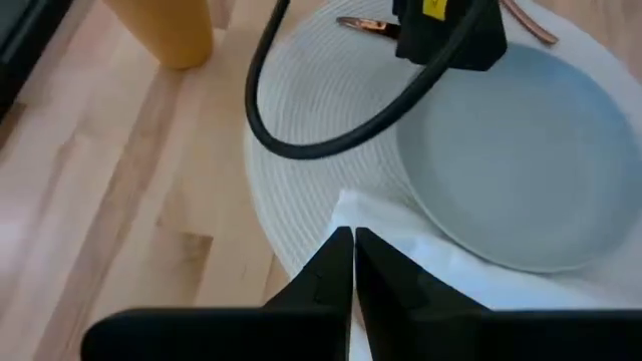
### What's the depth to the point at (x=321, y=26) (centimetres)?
~31.3 centimetres.

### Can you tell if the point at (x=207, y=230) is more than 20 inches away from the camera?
Nope.

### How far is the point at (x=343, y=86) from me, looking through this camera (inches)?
~11.5 inches.

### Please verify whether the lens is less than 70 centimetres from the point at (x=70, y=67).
Yep.

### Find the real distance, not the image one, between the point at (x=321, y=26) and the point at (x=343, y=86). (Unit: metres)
~0.072 metres.

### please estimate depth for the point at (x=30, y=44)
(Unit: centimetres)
~28.0 centimetres.

